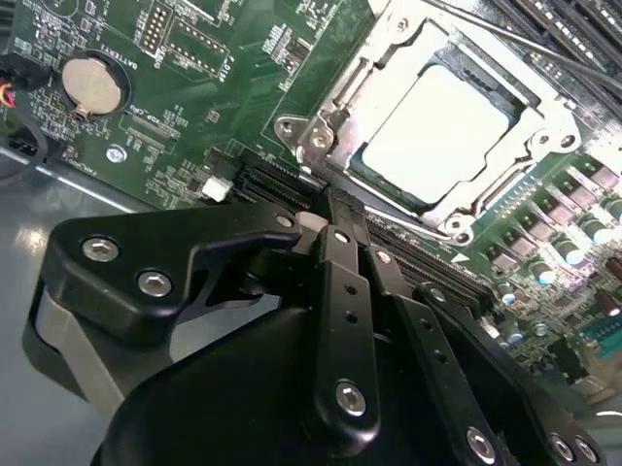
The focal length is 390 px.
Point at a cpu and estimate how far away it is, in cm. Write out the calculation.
Position in the image: (437, 131)
Endpoints: (400, 187), (476, 90)
Span in the image = sqrt((476 - 400)^2 + (187 - 90)^2) = 123 px
Actual span: about 4.4 cm
Distance from the camera = focal length * actual span / span in the image = 390 * 4.4 / 123 = 14.0 cm
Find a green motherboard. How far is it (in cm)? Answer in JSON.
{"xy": [224, 87], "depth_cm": 14.1}
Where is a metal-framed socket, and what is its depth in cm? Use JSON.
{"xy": [330, 116], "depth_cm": 14.2}
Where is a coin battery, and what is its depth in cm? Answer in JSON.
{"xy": [93, 84], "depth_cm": 13.5}
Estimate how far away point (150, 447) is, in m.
0.051
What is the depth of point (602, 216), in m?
0.171
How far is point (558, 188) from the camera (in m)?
0.163
